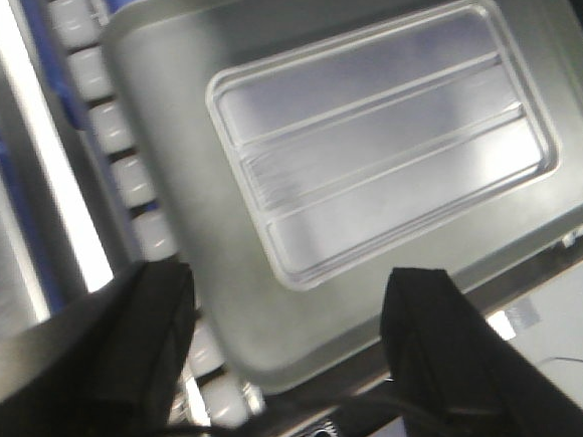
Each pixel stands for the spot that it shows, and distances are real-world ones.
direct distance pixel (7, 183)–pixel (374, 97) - 23.0 cm
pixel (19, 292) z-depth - 25.6 cm
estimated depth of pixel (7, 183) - 26.9 cm
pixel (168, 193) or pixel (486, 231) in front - Pixel (168, 193)
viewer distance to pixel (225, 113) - 31.7 cm
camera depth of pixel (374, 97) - 33.5 cm
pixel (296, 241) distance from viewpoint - 32.1 cm
